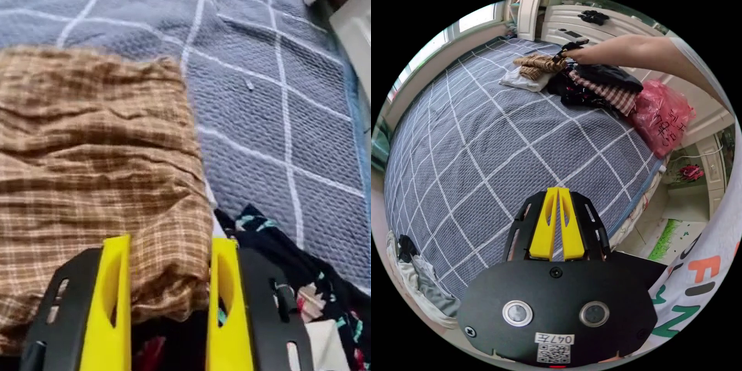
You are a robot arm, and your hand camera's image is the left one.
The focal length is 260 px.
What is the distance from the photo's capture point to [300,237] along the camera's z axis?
0.316m

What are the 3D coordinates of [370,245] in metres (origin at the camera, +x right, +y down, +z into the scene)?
(0.291, 0.080, 0.335)

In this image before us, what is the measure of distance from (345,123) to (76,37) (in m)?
0.491

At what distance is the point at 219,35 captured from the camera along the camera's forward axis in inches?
17.88

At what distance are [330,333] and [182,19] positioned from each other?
530mm

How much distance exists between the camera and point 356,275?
306 millimetres

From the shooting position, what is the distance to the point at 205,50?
419mm

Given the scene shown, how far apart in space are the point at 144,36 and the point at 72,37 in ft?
0.368

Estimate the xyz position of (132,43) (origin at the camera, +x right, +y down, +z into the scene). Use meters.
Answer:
(-0.079, -0.223, 0.372)

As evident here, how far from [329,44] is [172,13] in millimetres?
419

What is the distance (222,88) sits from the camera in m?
0.390

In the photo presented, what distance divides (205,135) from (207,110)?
0.147ft

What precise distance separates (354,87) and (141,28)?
1.553 ft

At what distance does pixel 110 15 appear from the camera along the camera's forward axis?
0.387 meters

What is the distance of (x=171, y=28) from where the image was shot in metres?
0.418

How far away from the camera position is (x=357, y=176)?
1.302 feet

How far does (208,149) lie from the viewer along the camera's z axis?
32.8 centimetres

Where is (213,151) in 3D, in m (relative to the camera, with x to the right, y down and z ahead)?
(0.036, -0.044, 0.330)
